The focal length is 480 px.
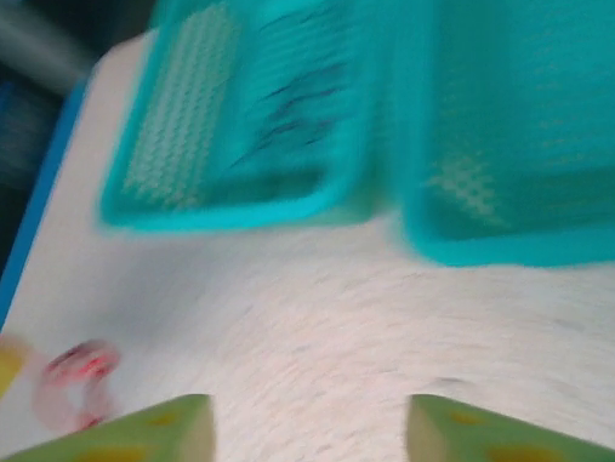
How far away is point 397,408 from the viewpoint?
1.023 ft

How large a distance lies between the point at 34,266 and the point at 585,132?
691 mm

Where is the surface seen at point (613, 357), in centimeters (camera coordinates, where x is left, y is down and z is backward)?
(-16.6, 6.9, -25.6)

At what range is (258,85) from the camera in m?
0.518

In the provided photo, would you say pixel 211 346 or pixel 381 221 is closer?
pixel 381 221

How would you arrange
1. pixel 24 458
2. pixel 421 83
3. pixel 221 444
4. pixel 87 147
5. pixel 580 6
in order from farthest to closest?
pixel 87 147 → pixel 221 444 → pixel 580 6 → pixel 421 83 → pixel 24 458

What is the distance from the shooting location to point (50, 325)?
0.593 m

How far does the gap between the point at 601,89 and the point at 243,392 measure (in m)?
0.340

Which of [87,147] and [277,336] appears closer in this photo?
[277,336]

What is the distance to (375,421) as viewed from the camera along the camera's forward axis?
0.317 m

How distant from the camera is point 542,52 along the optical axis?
13.40 inches

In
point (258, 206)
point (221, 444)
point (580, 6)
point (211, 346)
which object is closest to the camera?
point (258, 206)

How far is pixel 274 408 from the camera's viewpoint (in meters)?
0.364

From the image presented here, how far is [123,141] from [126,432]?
40.4cm

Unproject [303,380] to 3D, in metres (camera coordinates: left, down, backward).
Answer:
(0.003, 0.114, -0.359)

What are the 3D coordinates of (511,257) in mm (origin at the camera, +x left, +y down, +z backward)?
(-87, 12, -204)

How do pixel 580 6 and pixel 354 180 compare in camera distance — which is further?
pixel 580 6

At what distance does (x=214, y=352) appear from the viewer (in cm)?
42.0

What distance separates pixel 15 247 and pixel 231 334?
0.534 metres

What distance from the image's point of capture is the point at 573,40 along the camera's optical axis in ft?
1.086

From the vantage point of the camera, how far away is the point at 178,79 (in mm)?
476

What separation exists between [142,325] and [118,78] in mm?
440

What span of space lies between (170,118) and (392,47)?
0.242 metres
